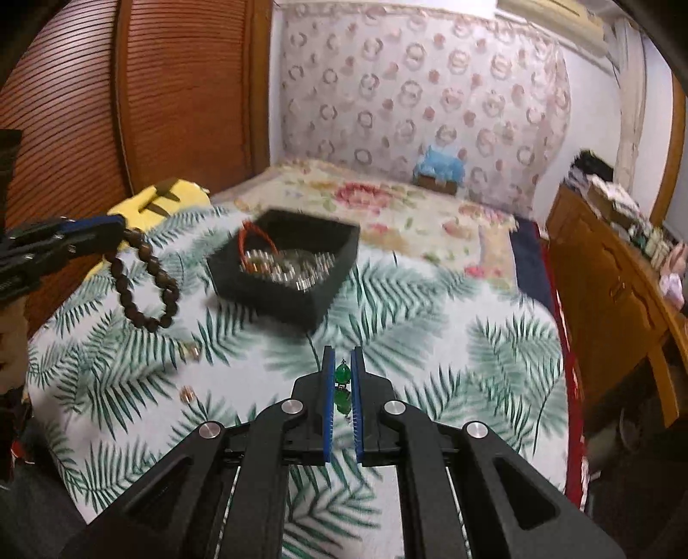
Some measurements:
Which would the camera see as farther away: the spot at pixel (251,232) or the spot at pixel (534,181)? Format: JSON
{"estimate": "spot at pixel (534,181)"}

Depth order question: does the spot at pixel (394,130) come after the spot at pixel (393,203) going away from the camera? Format: JSON
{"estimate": true}

Which is the far one, the spot at pixel (136,267) or the spot at pixel (400,85)? Format: JSON
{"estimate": "spot at pixel (400,85)"}

What is the depth value of the spot at pixel (297,90) in meters? Round it. Format: JSON
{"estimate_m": 1.7}

Next, the distance between the spot at pixel (136,267) and the spot at pixel (393,203). Use meters. Round it. Format: JSON
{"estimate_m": 1.1}

Estimate the true distance between the spot at pixel (394,130) and the spot at pixel (297,90). Use meters. Round it. Format: JSON
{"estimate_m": 0.9}

